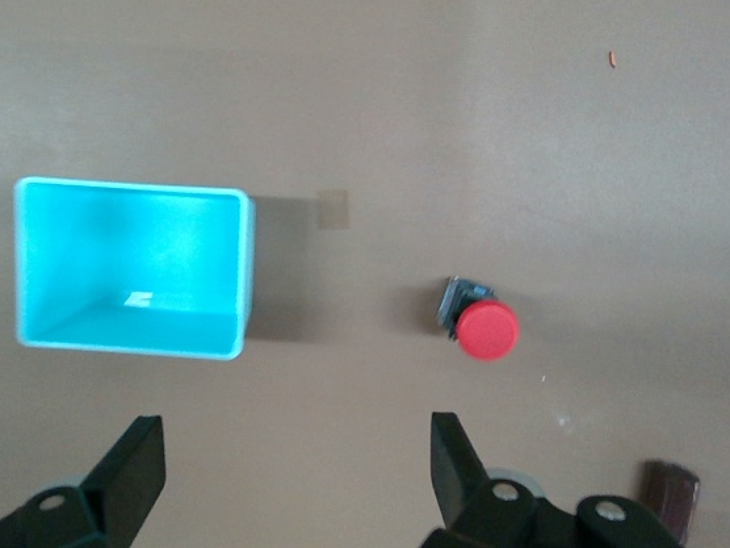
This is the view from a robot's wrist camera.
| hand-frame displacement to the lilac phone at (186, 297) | Lilac phone not visible |
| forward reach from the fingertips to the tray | 22.8 centimeters |
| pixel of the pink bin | Not in the image |
